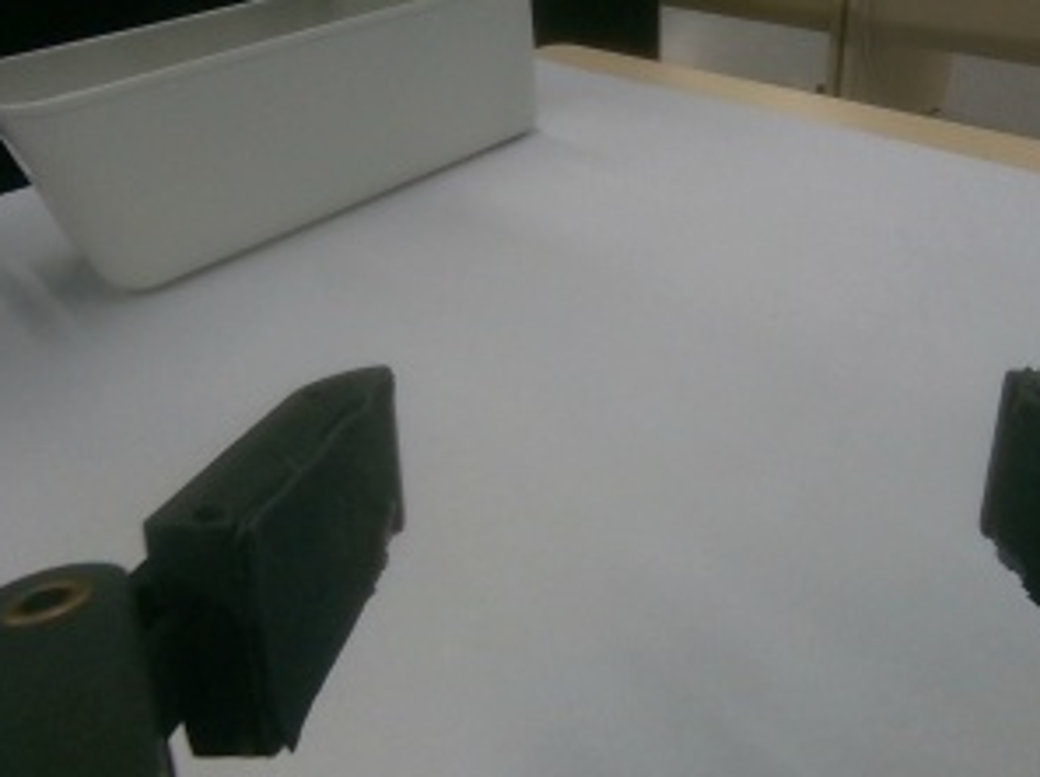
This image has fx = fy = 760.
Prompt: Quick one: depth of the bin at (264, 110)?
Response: 0.361 m

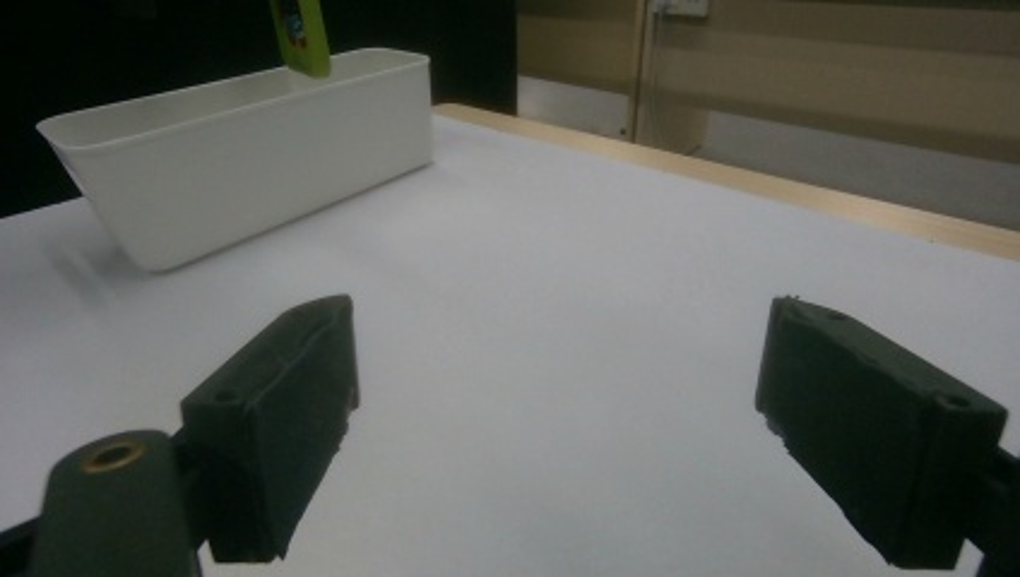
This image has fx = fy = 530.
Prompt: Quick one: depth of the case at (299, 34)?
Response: 0.391 m

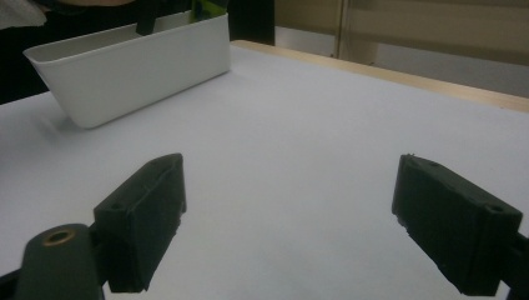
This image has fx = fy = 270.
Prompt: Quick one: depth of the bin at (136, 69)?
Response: 0.366 m

